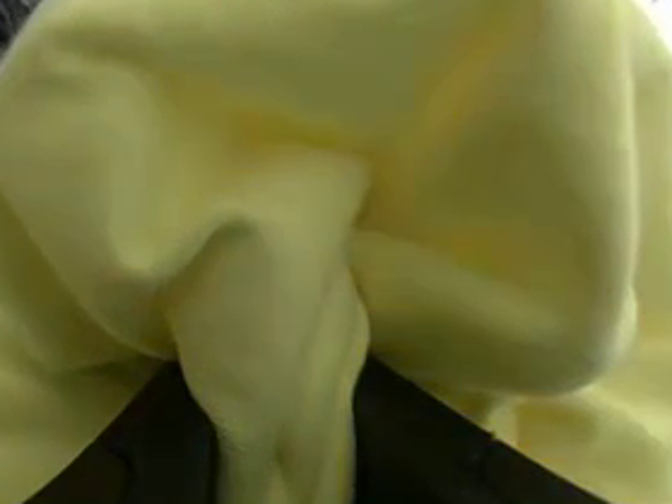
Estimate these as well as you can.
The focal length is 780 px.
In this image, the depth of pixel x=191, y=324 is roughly 80 millimetres.
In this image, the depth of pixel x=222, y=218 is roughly 80 millimetres.
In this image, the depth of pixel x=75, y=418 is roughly 94 millimetres.
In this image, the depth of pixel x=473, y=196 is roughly 88 millimetres.
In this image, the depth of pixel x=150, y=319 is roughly 82 millimetres.
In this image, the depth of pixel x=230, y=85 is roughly 81 millimetres.
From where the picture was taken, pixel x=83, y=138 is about 77 millimetres away.
